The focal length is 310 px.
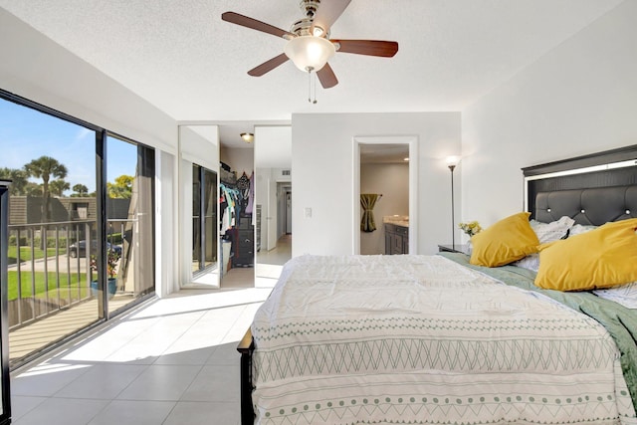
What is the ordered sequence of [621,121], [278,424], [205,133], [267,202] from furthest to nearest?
[267,202], [205,133], [621,121], [278,424]

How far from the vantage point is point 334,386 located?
111cm

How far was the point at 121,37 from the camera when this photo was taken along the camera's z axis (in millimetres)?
2229

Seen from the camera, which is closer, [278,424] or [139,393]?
[278,424]

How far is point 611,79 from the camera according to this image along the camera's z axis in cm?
193

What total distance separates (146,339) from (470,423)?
262 centimetres

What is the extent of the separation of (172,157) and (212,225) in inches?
44.7

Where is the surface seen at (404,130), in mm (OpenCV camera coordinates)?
(1117, -1059, 3990)

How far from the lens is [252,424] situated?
1.17m

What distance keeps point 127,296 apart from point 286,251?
403 cm

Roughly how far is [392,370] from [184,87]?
10.4ft

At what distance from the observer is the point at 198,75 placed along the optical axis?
9.37 ft

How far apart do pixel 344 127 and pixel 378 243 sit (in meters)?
3.01

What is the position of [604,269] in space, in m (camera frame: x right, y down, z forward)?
(1.31, 0.26, 1.41)

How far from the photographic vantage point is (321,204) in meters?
4.02

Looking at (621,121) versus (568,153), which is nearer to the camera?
(621,121)

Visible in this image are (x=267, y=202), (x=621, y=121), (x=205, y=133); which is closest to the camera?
(x=621, y=121)

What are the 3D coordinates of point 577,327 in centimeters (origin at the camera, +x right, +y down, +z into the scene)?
(97, 43, 115)

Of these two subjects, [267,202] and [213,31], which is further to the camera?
[267,202]

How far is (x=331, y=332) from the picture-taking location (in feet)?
3.82

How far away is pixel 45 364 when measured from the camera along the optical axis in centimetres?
224

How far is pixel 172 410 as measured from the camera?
69.1 inches

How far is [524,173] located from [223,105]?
326 centimetres
